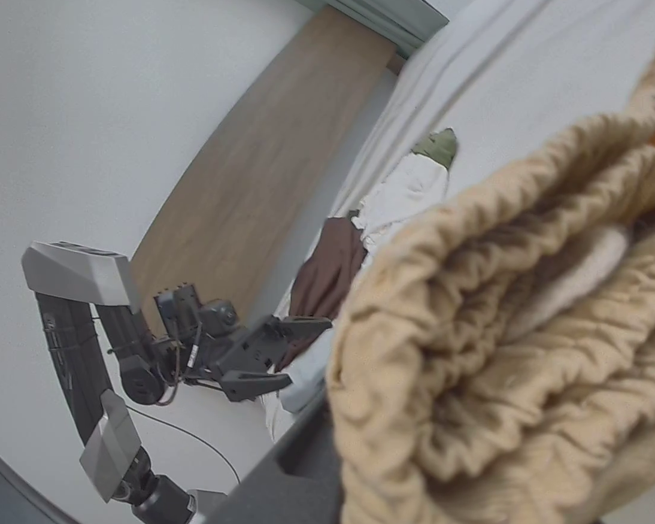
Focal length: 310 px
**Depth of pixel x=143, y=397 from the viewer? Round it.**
Pixel x=143, y=397 sits 37 centimetres from the camera.

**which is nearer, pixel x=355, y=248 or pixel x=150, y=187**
Checking pixel x=355, y=248 against pixel x=150, y=187, the one with less depth is pixel x=355, y=248.

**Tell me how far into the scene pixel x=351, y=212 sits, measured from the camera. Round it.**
In camera coordinates, pixel x=351, y=212 has a depth of 72 centimetres.

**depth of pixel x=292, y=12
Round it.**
From where the picture was taken, pixel x=292, y=12 is about 111 centimetres away.

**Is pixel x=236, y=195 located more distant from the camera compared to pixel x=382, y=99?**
No.

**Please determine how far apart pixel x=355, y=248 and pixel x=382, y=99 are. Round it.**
As the crow flies, pixel x=355, y=248 to pixel x=382, y=99 is 91 centimetres.

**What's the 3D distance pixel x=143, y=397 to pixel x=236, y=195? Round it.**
The segment joining pixel x=143, y=397 and pixel x=236, y=195 has a length of 75 centimetres.

